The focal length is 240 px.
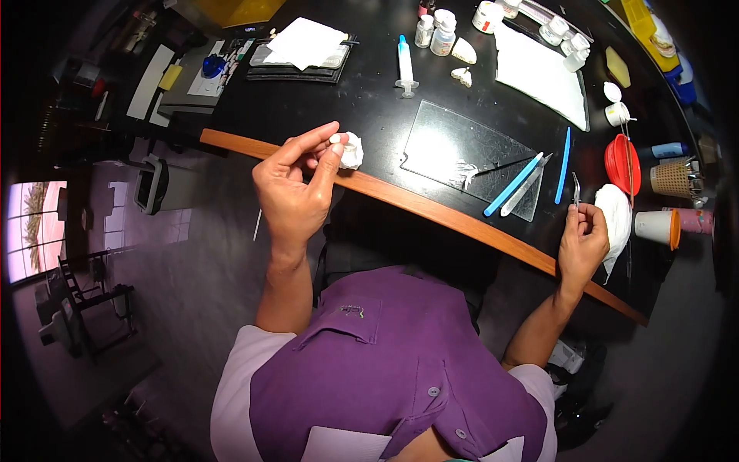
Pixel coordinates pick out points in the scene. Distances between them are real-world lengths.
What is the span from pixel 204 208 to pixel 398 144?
1.232m

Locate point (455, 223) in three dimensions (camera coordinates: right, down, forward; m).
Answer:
(0.108, -0.020, 0.283)

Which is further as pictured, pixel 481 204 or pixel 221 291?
pixel 221 291

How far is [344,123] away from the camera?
11.03 inches

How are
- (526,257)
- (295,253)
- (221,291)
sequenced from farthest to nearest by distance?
(221,291) → (526,257) → (295,253)

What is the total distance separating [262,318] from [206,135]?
1.004 feet

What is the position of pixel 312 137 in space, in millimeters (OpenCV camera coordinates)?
(-55, -96, 204)

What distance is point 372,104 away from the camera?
0.276m

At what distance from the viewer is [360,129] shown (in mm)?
280

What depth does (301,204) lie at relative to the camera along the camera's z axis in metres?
0.209

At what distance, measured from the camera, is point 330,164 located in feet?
0.713

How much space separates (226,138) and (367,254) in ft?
1.243

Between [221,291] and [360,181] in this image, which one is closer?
[360,181]

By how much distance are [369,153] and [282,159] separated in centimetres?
12.3

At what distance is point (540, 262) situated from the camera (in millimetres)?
277

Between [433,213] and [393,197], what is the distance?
0.055 meters

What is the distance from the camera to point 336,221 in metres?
0.579

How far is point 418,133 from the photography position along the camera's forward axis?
0.902 ft

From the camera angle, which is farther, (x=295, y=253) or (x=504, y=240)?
(x=504, y=240)

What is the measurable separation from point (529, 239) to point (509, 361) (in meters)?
0.252

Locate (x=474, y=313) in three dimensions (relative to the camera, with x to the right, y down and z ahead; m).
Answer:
(0.285, 0.201, 0.575)

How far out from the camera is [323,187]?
0.698 feet

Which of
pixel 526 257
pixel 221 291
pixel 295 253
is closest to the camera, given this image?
pixel 295 253
